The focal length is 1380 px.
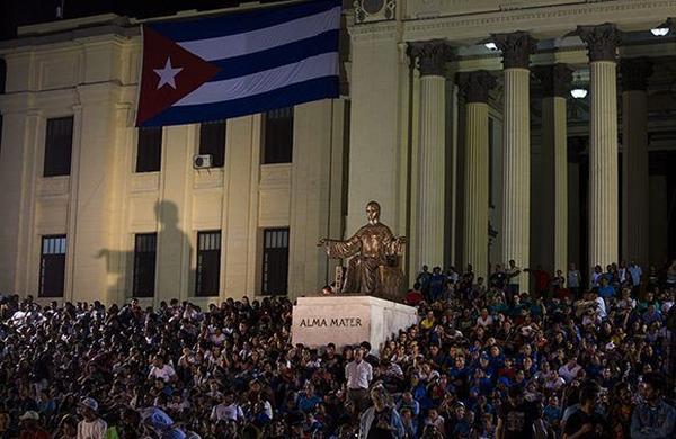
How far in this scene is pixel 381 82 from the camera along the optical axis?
37812mm

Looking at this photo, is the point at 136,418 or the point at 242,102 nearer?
the point at 136,418

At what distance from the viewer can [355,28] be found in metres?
38.1

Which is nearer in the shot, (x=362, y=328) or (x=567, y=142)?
(x=362, y=328)

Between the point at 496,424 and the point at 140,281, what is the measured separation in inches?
956

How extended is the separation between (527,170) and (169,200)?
1263 cm

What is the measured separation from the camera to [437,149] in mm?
37688

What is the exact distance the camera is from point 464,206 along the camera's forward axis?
40688 millimetres

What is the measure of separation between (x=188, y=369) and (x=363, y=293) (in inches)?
155

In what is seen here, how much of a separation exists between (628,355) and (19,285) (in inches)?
1007

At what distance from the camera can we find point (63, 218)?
44.8 meters

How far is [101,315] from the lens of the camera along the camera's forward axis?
36594mm

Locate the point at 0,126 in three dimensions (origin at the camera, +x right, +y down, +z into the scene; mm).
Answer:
(-11361, -3129, 46594)

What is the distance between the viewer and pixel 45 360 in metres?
31.2

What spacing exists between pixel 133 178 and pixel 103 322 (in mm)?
9907

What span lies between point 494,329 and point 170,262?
1768 centimetres

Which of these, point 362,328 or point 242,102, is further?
point 242,102

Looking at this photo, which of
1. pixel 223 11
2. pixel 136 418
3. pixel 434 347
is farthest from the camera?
pixel 223 11

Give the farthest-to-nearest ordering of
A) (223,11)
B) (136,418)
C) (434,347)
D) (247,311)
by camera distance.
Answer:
(223,11) → (247,311) → (434,347) → (136,418)

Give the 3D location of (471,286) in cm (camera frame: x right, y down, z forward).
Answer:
(314, 158, 3259)

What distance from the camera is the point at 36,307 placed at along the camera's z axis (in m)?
39.0

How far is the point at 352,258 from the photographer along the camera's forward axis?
2911 cm

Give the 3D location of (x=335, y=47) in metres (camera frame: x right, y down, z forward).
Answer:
(-0.08, -4.62, 37.22)
